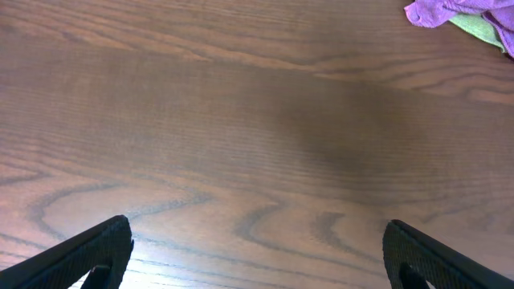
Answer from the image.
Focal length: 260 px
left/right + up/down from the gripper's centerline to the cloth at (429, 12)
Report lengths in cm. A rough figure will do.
right by 25 centimeters; up by 9 centimeters

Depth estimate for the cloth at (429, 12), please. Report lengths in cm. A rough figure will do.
about 38 centimeters

